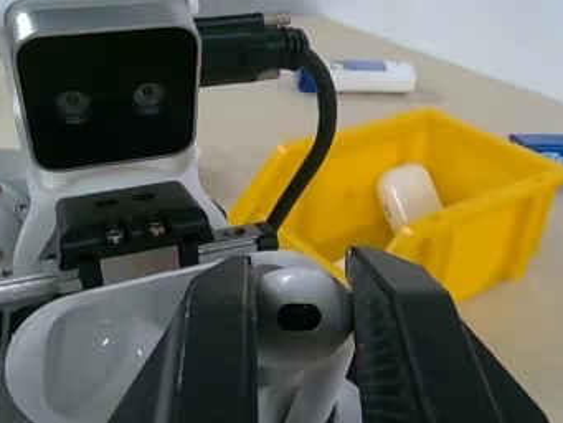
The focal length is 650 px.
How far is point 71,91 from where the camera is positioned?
0.507 feet

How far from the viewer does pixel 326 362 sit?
0.334ft

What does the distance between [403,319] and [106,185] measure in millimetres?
126

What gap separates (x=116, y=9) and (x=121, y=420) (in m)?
0.11

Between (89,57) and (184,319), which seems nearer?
(184,319)

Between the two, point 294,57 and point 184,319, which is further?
point 294,57

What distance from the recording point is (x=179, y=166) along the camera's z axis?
0.609ft

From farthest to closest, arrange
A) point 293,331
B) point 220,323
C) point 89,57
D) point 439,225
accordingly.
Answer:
point 439,225 > point 89,57 > point 293,331 > point 220,323

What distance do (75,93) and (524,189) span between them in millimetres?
314

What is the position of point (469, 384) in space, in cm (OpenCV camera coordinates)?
(1.9, 1.8, 6.6)

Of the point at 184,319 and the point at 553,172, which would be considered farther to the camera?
the point at 553,172

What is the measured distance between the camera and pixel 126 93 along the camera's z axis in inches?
6.35

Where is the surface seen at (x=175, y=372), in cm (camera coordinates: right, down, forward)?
(-1.1, 1.7, 6.6)

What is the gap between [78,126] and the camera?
0.533ft

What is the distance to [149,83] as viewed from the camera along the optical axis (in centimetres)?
16.2

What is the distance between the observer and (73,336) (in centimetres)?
10.2

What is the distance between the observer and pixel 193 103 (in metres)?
0.17

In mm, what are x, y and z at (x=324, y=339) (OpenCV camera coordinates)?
(6, 19, 94)

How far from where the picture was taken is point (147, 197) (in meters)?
0.18

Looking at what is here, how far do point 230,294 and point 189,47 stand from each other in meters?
0.10

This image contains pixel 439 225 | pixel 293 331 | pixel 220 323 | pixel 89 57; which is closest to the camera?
pixel 220 323

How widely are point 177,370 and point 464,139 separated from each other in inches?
17.69

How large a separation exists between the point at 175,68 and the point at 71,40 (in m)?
0.03
